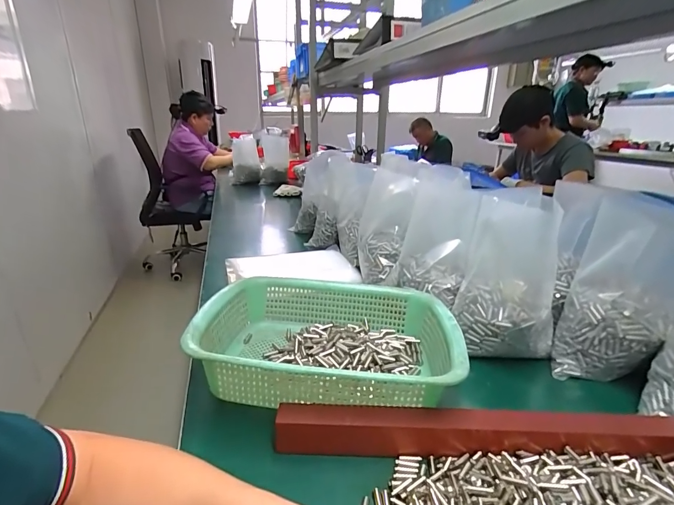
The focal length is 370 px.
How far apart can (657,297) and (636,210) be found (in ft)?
0.43

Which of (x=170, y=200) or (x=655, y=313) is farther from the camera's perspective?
(x=170, y=200)

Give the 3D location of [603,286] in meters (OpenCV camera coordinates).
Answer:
(0.341, 0.043, 0.469)

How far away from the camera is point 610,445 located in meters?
0.35

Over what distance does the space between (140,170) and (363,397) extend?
2.24 meters

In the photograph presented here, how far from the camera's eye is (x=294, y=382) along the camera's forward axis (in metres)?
0.36

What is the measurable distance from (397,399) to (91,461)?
0.26 metres

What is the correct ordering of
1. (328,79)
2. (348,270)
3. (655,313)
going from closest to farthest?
(655,313) < (348,270) < (328,79)

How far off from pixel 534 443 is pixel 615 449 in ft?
0.25

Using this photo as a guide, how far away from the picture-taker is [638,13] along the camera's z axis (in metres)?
0.71

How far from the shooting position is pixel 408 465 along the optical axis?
1.110ft

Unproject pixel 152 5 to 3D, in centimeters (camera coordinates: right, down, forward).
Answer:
(-109.3, -147.0, 217.6)

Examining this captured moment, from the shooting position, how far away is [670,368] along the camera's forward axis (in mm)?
391

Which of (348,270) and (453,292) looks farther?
(348,270)

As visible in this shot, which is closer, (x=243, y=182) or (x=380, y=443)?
(x=380, y=443)

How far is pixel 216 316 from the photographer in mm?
449

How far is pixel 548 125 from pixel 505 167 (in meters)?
0.24

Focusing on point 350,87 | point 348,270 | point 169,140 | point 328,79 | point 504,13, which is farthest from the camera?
point 169,140

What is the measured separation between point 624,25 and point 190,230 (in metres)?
2.64

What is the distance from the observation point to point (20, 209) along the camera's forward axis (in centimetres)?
131.8

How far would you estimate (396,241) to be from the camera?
720 mm

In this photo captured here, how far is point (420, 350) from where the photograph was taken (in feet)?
1.65

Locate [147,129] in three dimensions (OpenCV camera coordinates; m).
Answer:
(-1.195, -0.772, 2.306)
